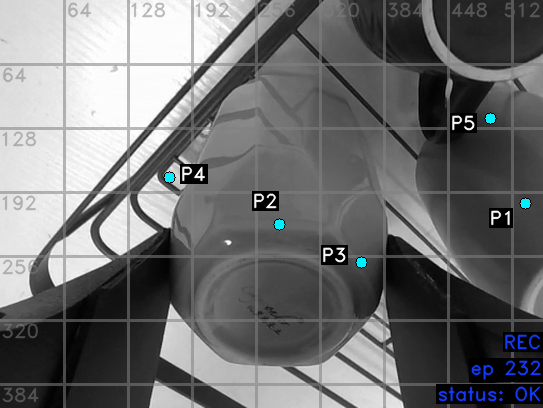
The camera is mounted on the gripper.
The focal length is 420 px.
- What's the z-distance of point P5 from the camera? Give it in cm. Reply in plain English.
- Approximately 17.8 centimetres.
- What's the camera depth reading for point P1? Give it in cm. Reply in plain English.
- I'd say 14.1 centimetres.
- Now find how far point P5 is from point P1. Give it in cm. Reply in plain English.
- Estimated: 5.3 centimetres.
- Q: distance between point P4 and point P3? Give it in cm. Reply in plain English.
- It comes to 16.6 centimetres.
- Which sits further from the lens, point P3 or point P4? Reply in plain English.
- Point P4 lies farther out.
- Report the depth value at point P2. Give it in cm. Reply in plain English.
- 11.4 centimetres.
